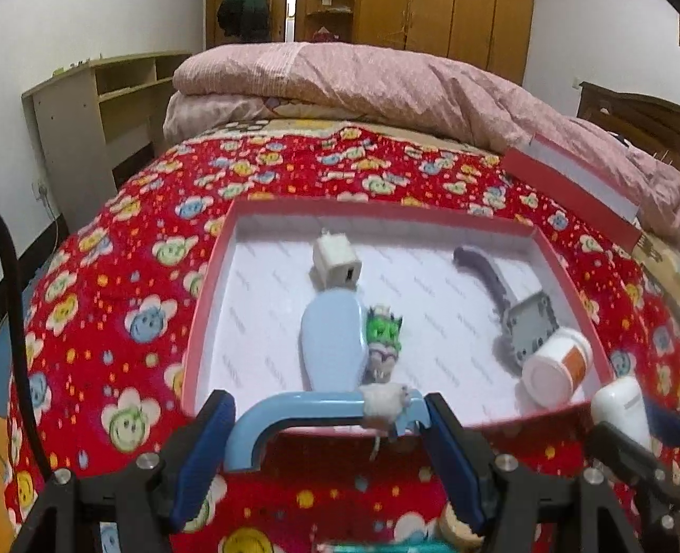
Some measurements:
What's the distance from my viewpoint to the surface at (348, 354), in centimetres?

About 17.1 cm from the camera.

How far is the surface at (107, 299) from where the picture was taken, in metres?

Estimated at 0.201 m.

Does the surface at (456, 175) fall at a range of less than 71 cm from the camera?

Yes.

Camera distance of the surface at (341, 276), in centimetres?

The depth is 22.3 cm.

